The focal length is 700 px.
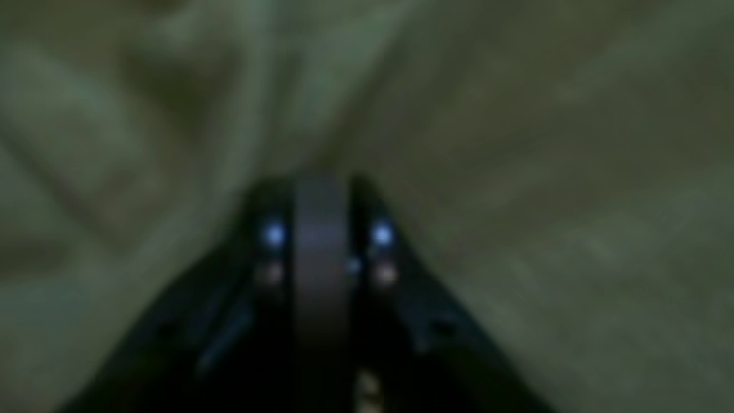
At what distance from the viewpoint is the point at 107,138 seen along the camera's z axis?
13.0 centimetres

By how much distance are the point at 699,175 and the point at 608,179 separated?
0.052 ft

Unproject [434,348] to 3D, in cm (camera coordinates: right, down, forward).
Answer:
(0.8, 1.7, 8.2)

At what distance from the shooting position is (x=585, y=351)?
0.129 m

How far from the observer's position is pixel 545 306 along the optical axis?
130 mm

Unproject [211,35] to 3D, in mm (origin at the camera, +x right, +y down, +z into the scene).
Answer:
(-29, -32, 131)

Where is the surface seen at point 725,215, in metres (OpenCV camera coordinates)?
(0.064, 0.002, 0.130)

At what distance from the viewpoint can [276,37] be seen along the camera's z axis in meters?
0.132

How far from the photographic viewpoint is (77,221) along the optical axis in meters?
0.126

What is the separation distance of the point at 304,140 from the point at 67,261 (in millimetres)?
49

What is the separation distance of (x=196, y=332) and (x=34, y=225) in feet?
0.195

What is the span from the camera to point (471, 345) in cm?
8.3

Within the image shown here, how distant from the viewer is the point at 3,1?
134mm

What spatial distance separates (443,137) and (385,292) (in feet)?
0.162

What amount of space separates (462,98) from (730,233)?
5.4cm

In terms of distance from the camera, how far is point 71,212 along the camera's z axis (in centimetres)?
12.7

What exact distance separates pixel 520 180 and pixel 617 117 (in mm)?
21

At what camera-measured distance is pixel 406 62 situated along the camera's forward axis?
0.134m
